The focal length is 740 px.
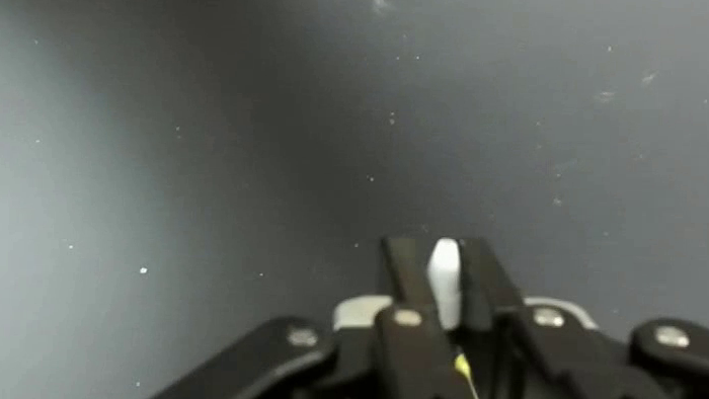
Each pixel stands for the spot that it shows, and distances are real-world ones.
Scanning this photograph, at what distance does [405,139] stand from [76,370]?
7.54 inches

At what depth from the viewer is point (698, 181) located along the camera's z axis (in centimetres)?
38.9

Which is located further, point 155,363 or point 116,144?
point 116,144

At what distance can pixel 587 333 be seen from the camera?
127mm

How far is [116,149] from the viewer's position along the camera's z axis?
0.359 metres

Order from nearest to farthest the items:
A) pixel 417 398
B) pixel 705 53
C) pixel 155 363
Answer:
pixel 417 398
pixel 155 363
pixel 705 53

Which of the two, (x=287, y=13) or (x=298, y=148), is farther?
(x=287, y=13)

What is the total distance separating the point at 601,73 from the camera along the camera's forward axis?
407 mm

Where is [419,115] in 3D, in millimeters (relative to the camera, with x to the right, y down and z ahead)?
(33, -43, 385)

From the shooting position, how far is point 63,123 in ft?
1.185

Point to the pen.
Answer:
[445, 283]

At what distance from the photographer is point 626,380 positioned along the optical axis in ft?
0.343

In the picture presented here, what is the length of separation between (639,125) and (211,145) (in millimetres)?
222

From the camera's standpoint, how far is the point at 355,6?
1.330 feet

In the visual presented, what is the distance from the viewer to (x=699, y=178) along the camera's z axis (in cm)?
39.0

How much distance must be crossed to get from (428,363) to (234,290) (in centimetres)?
24.3

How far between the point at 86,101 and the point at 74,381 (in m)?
0.139

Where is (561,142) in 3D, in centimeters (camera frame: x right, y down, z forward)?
(10.5, -2.9, 38.8)
